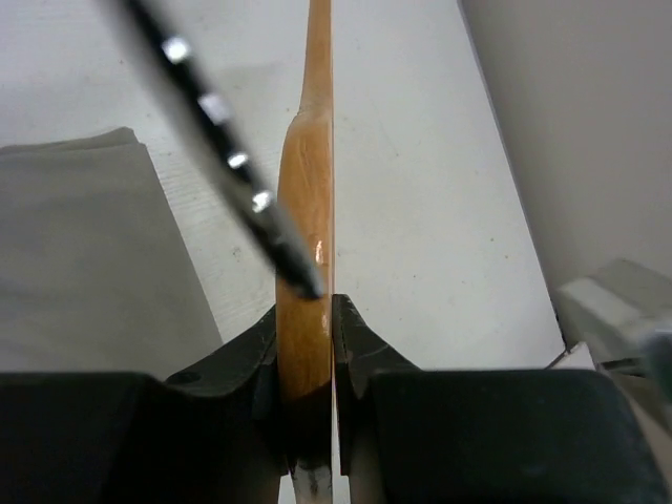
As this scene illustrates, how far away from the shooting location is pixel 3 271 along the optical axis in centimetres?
24.2

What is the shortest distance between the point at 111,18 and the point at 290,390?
0.32 m

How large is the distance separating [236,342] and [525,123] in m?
0.54

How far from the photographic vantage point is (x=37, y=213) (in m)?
0.25

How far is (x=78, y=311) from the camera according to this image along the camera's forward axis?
0.851ft

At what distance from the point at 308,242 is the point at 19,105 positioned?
269 millimetres

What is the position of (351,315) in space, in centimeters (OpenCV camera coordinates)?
(0.4, 1.7, 11.8)

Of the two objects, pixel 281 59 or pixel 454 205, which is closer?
pixel 281 59

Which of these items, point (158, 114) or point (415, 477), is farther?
point (158, 114)

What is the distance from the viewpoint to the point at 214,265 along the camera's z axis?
31.2cm

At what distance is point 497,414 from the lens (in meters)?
0.03

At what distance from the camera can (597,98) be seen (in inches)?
17.94

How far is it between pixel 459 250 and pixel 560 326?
0.21m

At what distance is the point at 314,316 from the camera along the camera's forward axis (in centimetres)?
9.5

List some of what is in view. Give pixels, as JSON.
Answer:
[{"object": "thin metal hook", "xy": [215, 105]}]

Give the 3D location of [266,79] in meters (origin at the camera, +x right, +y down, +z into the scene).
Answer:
(-0.062, -0.153, 0.350)

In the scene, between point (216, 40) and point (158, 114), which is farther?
point (216, 40)

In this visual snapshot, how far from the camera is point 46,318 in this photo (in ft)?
0.82
